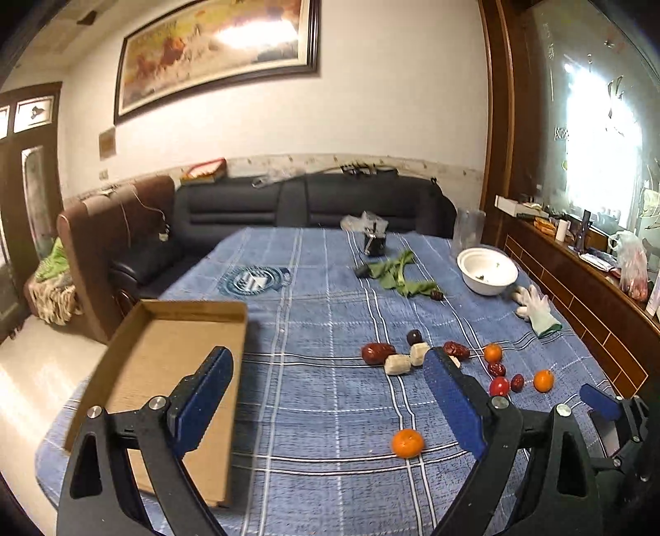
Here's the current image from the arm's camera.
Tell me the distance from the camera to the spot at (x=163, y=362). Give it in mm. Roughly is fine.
292

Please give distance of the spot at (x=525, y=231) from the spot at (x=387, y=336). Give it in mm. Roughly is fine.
947

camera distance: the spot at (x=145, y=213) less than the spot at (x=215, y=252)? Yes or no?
No.

